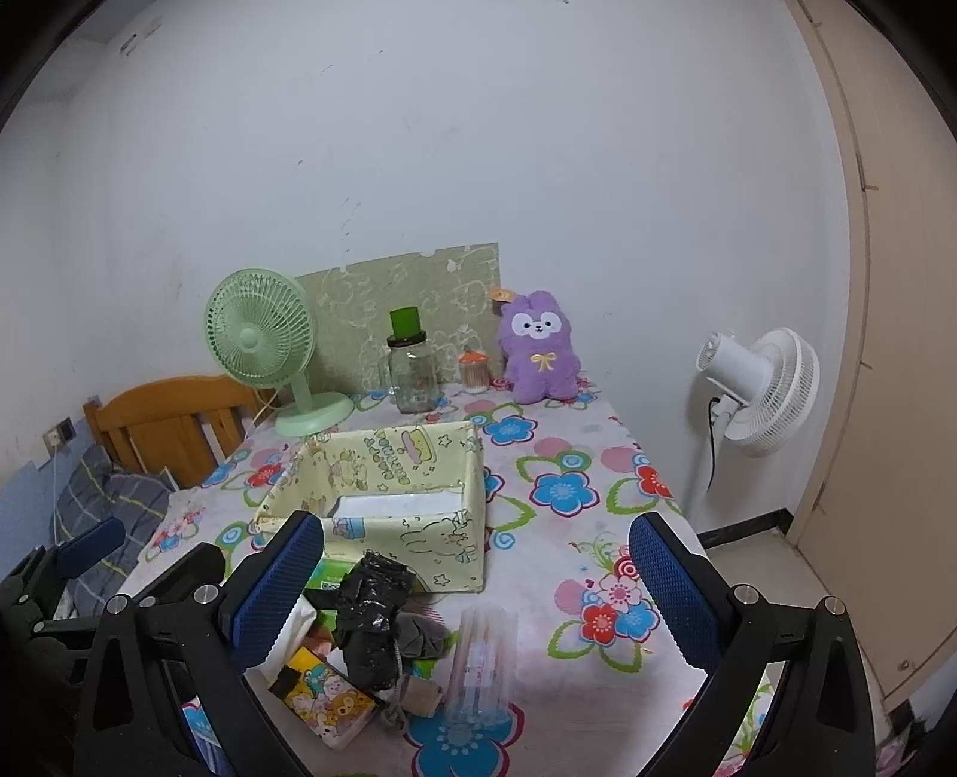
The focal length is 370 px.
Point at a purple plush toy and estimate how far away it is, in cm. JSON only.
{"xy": [543, 365], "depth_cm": 62.1}
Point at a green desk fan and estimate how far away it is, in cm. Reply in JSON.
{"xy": [261, 324], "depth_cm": 50.1}
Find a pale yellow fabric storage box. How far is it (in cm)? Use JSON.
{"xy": [440, 457], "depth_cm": 40.1}
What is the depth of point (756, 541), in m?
1.023
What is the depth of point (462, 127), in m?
0.561
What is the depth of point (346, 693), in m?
0.187
